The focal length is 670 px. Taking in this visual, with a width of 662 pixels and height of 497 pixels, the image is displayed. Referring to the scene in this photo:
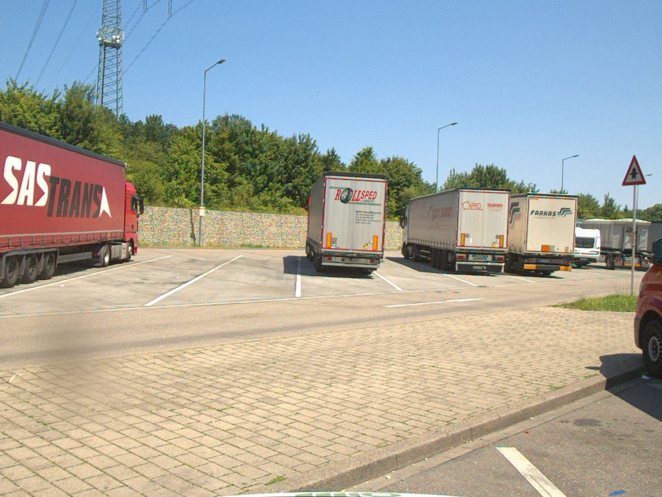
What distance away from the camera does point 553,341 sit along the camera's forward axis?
10.2 m

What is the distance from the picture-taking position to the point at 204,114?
1869 inches

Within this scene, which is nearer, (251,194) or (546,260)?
(546,260)

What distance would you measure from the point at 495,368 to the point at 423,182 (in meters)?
67.7

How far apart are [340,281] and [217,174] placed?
3021cm

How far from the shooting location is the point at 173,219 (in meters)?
46.9

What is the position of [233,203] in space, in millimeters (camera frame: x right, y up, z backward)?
(-8002, 3507, -54716)

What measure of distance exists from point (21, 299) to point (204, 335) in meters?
7.05

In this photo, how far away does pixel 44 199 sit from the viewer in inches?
750

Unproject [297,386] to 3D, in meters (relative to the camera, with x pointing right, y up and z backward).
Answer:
(-0.33, -1.29, -6.57)

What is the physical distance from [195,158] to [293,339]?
44836 millimetres

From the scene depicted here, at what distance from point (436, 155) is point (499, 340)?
200ft

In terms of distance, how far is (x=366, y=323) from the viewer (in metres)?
12.4

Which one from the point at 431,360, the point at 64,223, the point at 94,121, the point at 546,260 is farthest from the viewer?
the point at 94,121

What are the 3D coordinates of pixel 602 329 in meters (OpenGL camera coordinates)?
(4.71, -1.34, -11.74)

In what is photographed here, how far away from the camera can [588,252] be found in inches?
1786

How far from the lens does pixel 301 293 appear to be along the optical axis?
20040 millimetres

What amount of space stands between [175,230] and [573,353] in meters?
40.4

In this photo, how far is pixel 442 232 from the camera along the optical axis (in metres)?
35.4

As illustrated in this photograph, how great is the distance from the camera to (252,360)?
7713mm

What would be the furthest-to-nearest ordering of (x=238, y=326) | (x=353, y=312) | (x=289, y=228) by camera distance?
(x=289, y=228) > (x=353, y=312) > (x=238, y=326)

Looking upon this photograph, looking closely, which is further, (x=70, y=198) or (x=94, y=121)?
(x=94, y=121)

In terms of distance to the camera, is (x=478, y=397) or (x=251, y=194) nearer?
(x=478, y=397)
